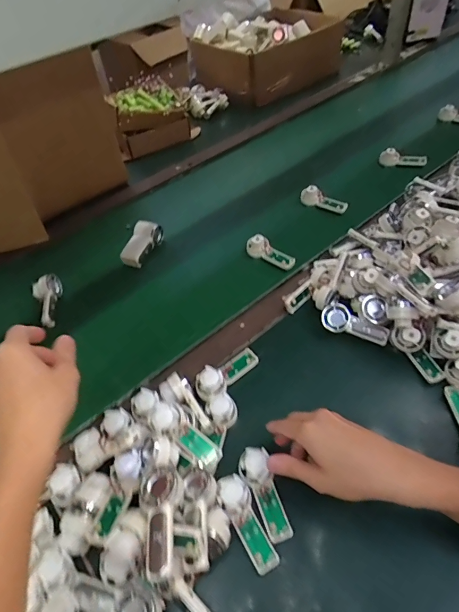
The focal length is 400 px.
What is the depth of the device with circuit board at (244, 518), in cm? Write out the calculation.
Opposite edges: (225, 477), (272, 570)
True size: about 10.8 cm
Size in pixels = sqrt((272 - 225)^2 + (570 - 477)^2) = 104 px
Distance = focal length * true size / size in pixels = 400 * 10.8 / 104 = 41.5 cm
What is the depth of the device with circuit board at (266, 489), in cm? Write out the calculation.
Opposite edges: (247, 447), (279, 544)
True size: about 11.0 cm
Size in pixels = sqrt((279 - 247)^2 + (544 - 447)^2) = 102 px
Distance = focal length * true size / size in pixels = 400 * 11.0 / 102 = 43.1 cm
